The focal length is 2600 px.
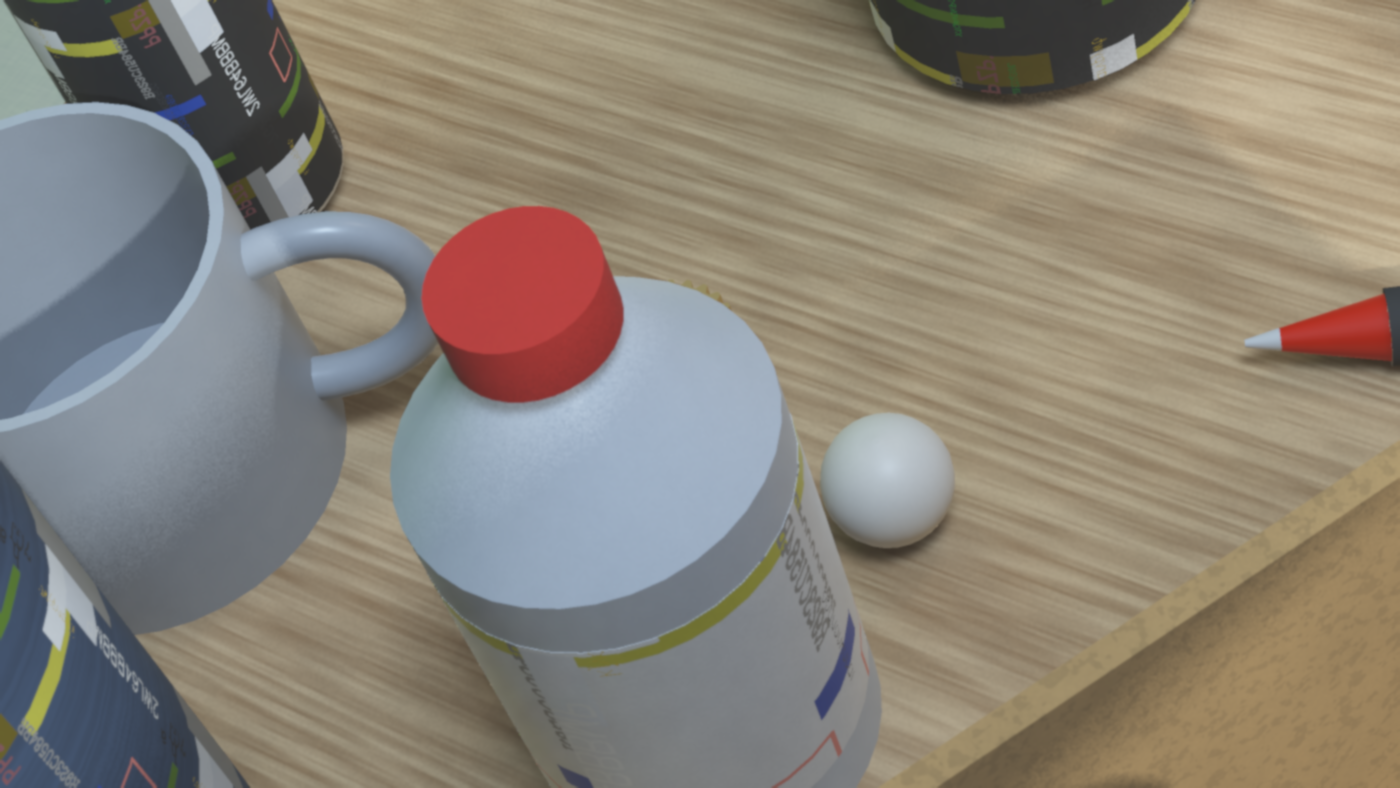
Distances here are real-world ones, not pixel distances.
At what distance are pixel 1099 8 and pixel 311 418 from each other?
196mm

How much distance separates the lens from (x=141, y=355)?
51.1 centimetres

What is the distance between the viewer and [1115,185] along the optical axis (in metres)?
0.580

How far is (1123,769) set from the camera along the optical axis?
0.392m

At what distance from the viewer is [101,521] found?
0.534 m

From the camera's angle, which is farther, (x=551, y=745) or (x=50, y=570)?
(x=551, y=745)

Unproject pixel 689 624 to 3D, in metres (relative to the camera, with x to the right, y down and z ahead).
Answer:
(-0.002, 0.039, 0.435)

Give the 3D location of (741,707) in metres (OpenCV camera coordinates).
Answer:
(0.007, 0.055, 0.459)

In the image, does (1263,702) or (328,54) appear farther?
(328,54)

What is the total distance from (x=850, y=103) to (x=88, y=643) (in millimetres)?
263

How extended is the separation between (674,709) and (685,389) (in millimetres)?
62

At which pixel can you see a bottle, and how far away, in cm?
(628, 523), 42.1 cm

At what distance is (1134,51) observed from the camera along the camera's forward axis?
590 millimetres

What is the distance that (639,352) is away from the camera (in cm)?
42.2

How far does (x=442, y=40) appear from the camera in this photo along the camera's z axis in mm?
658

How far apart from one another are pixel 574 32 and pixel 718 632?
0.249m

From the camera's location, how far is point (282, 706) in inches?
21.55

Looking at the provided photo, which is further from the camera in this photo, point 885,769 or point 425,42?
point 425,42
